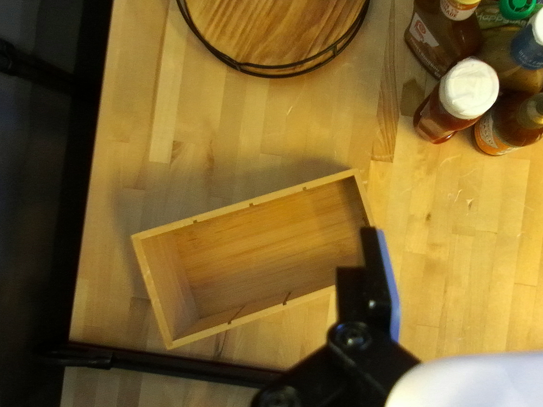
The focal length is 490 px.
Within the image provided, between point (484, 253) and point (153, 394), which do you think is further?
point (153, 394)

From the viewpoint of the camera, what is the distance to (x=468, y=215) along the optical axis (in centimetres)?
59.0

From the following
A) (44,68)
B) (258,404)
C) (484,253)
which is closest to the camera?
(258,404)

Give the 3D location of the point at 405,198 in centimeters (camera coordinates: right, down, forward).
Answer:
(16.9, -0.6, 60.1)

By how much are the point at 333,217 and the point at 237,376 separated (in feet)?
0.751

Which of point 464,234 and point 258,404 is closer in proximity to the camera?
point 258,404

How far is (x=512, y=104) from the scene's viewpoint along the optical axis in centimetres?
46.9

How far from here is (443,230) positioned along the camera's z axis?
59.4 cm

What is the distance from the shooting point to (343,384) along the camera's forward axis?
0.323 ft

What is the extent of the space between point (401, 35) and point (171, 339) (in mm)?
452

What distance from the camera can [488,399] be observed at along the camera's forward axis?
0.229 ft

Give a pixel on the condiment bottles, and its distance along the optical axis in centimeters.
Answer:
[455,96], 45.0 centimeters

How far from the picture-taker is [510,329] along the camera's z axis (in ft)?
1.907

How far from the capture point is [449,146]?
594mm

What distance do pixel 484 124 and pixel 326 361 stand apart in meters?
0.485

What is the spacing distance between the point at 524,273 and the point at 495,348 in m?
0.101

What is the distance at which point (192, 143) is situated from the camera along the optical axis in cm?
63.9

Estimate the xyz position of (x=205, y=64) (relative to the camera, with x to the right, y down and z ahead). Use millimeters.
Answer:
(-83, -178, 637)
